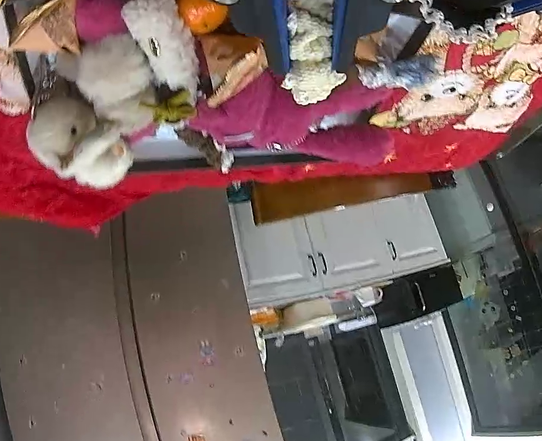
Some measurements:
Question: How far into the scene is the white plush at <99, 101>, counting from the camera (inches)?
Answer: 8.3

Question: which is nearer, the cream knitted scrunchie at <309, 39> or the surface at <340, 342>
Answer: cream knitted scrunchie at <309, 39>

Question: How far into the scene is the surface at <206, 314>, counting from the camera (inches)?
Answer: 45.3

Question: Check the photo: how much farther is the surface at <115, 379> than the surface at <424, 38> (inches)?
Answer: 28.5

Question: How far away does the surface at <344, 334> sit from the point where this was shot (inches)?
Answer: 86.6

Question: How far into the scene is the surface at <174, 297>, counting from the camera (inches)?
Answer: 44.9

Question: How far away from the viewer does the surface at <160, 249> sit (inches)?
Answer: 46.7

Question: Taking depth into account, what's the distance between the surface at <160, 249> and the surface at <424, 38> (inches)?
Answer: 43.0

